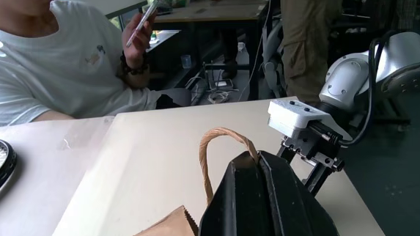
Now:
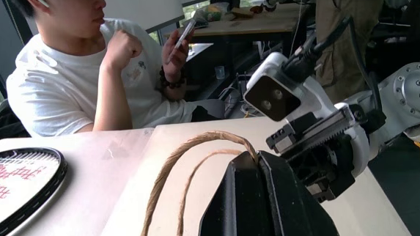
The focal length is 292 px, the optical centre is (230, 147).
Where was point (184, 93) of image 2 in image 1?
[148, 81]
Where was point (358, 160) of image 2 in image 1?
moved
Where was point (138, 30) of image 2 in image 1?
[94, 12]
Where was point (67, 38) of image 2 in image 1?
[13, 16]
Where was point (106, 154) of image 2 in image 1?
[62, 144]
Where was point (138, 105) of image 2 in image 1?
[97, 93]
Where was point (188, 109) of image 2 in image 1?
[152, 98]
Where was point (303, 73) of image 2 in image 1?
moved
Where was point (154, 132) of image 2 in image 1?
[114, 120]
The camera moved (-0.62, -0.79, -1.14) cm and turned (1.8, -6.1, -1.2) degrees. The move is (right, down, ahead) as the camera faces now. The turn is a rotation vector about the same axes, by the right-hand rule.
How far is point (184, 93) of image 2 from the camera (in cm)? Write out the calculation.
Match in image 1: (148, 81)
Lens distortion: small
Corrected for the turn = (148, 81) rotated by (-1.8, 6.1, 1.2) degrees = (182, 91)
Parallax in x = 182 - 184 = -2 px, too small to triangulate
Estimated depth ≈ 97.9 cm
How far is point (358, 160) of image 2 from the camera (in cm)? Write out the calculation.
Match in image 1: it moved, so can't triangulate
Estimated depth ≈ 23.0 cm
